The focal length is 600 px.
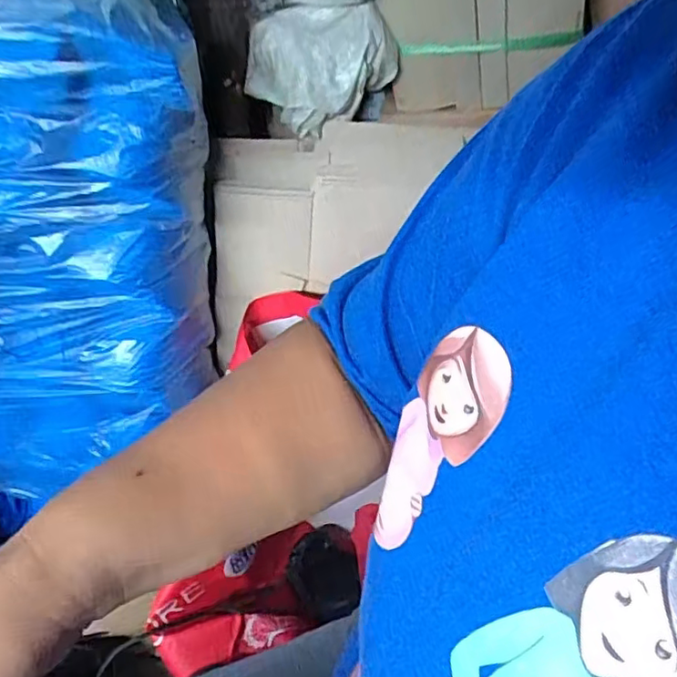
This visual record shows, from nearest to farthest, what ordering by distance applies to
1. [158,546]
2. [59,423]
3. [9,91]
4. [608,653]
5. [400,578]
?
[608,653], [400,578], [158,546], [9,91], [59,423]

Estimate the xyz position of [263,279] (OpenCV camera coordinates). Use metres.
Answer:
(-0.083, -0.065, 0.683)

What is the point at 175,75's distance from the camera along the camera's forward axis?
0.486 m

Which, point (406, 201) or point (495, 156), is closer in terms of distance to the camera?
point (495, 156)

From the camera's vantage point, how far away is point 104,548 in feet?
0.773

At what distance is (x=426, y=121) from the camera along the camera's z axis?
0.716 meters

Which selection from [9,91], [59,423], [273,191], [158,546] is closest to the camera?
[158,546]

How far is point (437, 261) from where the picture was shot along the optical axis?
252 millimetres

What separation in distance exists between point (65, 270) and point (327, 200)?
0.277 m

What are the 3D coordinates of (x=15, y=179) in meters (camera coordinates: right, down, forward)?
(-0.254, -0.124, 0.496)

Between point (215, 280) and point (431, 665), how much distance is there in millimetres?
543

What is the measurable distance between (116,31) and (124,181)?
10.6 cm

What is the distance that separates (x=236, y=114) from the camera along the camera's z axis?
66.7 cm

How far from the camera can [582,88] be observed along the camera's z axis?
196 mm

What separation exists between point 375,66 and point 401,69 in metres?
0.036

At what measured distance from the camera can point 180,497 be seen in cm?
26.2

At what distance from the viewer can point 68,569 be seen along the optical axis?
225 millimetres

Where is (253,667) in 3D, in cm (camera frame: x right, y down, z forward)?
(-6.0, 23.4, 41.2)

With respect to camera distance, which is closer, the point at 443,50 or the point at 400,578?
the point at 400,578

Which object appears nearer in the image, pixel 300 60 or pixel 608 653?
pixel 608 653

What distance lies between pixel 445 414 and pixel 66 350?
0.472 metres

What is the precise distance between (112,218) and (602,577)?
47.8 cm

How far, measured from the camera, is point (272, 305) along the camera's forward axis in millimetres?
677
